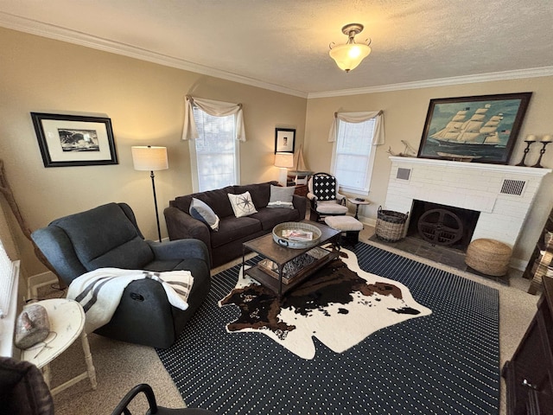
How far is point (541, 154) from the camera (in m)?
2.774
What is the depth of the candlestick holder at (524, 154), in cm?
286.0
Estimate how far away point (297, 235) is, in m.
2.646
